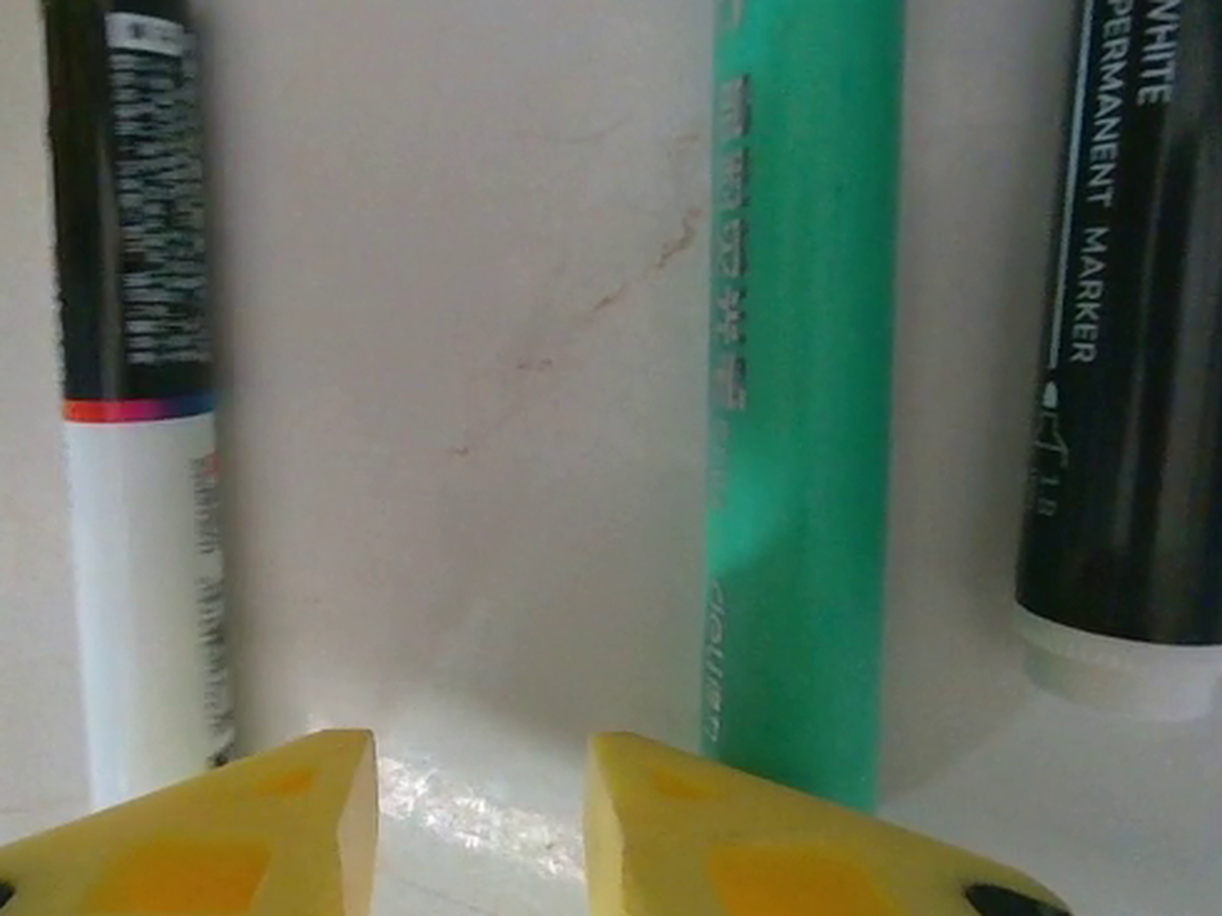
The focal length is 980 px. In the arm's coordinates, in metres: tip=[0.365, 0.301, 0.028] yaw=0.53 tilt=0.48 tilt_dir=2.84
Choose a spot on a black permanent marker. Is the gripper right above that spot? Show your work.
Black permanent marker: pixel (1146, 255)
Where the gripper would land: (516, 730)
Gap right in the image ≈ 0.050 m
Gap up in the image ≈ 0.048 m
Image right, in the arm's axes = (cos(yaw), sin(yaw)) = (cos(0.53), sin(0.53)) = (0.863, 0.506)
Image up, in the arm's axes = (-sin(yaw), cos(yaw)) = (-0.506, 0.863)
Move = gap right × image right + gap up × image up = 0.050 × (0.863, 0.506) + 0.048 × (-0.506, 0.863) = (0.019, 0.067) m
Target = tip + move = (0.365, 0.301) + (0.019, 0.067) = (0.384, 0.368) m
Distance to move = √(0.019² + 0.067²) = 0.070 m
Lined up (within 0.02 m)? 0.070 ≥ 0.02, so no
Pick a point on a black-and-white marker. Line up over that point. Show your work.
Black-and-white marker: pixel (138, 329)
Where the gripper would land: (516, 730)
Gap right in the image ≈ -0.038 m
Gap up in the image ≈ 0.042 m
Image right, in the arm's axes = (cos(yaw), sin(yaw)) = (cos(0.53), sin(0.53)) = (0.863, 0.506)
Image up, in the arm's axes = (-sin(yaw), cos(yaw)) = (-0.506, 0.863)
Move = gap right × image right + gap up × image up = -0.038 × (0.863, 0.506) + 0.042 × (-0.506, 0.863) = (-0.054, 0.017) m
Target = tip + move = (0.365, 0.301) + (-0.054, 0.017) = (0.311, 0.318) m
Distance to move = √((-0.054)² + 0.017²) = 0.057 m
Lined up before moving (within 0.02 m)? 0.057 ≥ 0.02, so no
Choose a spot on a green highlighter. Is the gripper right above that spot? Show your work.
Green highlighter: pixel (802, 307)
Where the gripper would land: (516, 730)
Gap right in the image ≈ 0.027 m
Gap up in the image ≈ 0.044 m
Image right, in the arm's axes = (cos(yaw), sin(yaw)) = (cos(0.53), sin(0.53)) = (0.863, 0.506)
Image up, in the arm's axes = (-sin(yaw), cos(yaw)) = (-0.506, 0.863)
Move = gap right × image right + gap up × image up = 0.027 × (0.863, 0.506) + 0.044 × (-0.506, 0.863) = (0.001, 0.052) m
Target = tip + move = (0.365, 0.301) + (0.001, 0.052) = (0.366, 0.353) m
Distance to move = √(0.001² + 0.052²) = 0.052 m
Lined up (within 0.02 m)? 0.052 ≥ 0.02, so no
